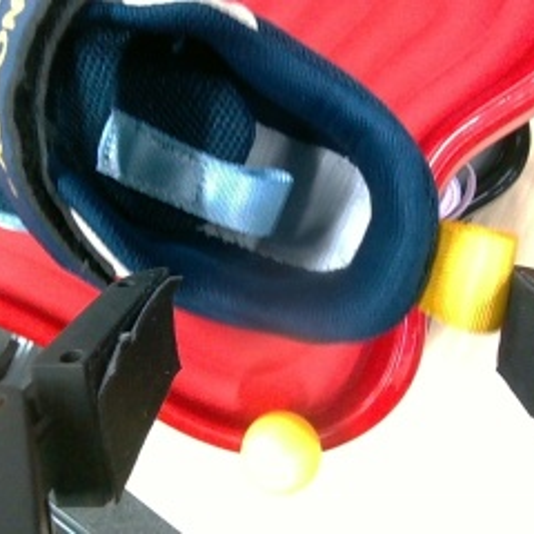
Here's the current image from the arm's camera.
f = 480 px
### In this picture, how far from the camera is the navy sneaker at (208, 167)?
~137 mm.

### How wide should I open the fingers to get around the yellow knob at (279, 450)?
~31 mm.

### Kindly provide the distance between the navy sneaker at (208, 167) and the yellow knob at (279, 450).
~108 mm.

